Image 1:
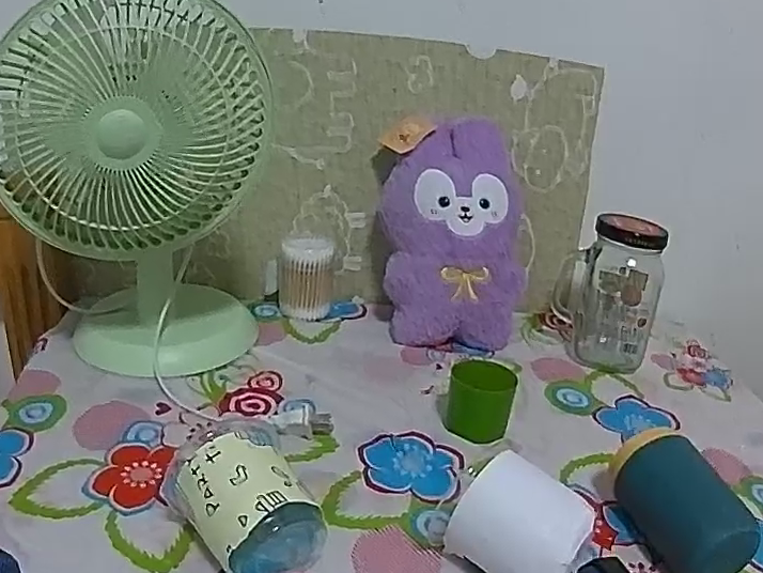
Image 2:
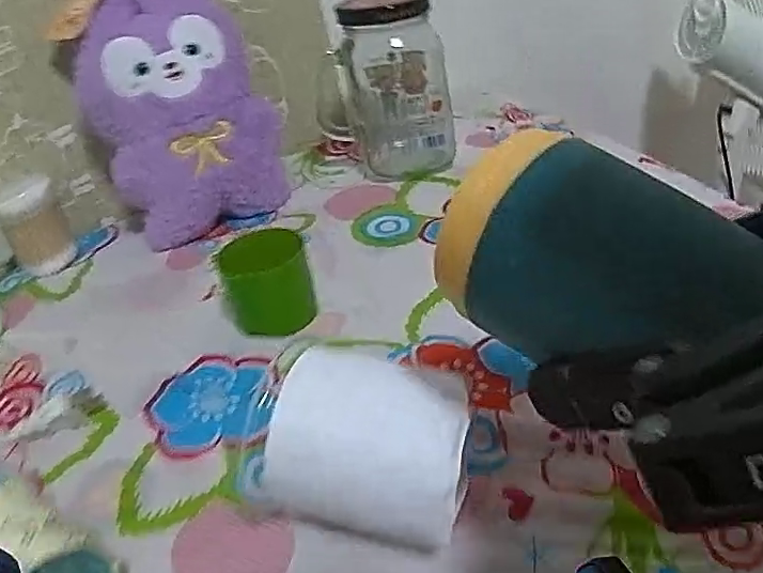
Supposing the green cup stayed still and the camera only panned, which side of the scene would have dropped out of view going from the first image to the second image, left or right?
left
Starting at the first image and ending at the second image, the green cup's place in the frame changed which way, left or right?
left
